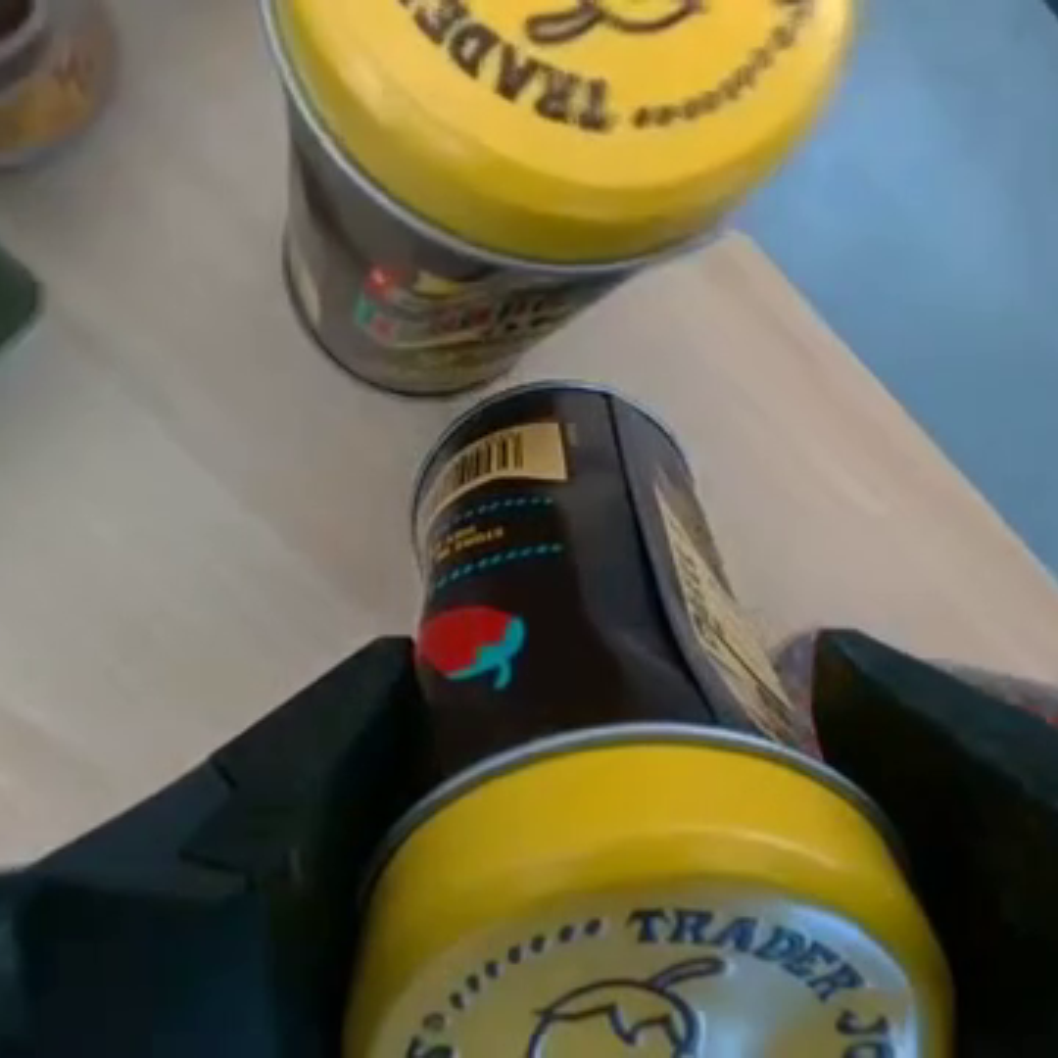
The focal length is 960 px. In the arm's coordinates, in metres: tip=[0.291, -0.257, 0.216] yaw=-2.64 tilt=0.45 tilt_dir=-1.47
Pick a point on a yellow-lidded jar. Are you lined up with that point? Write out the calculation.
Yellow-lidded jar: at (589, 739)
Spot straight below the gripper: (620, 691)
Error right in the image: about -0.013 m
Error up in the image: about 0.001 m
Image right, in the arm's axes = (cos(yaw), sin(yaw)) = (cos(-2.64), sin(-2.64)) = (-0.877, -0.481)
Image up, in the arm's axes = (-sin(yaw), cos(yaw)) = (0.481, -0.877)
Move = error right * image right + error up * image up = -0.013 * (-0.877, -0.481) + 0.001 * (0.481, -0.877) = (0.012, 0.005) m
New position = tip + move = (0.291, -0.257) + (0.012, 0.005) = (0.303, -0.252) m
Distance to move = sqrt(0.012^2 + 0.005^2) = 0.013 m
Lined up (within 0.02 m)? 0.013 < 0.02, so yes
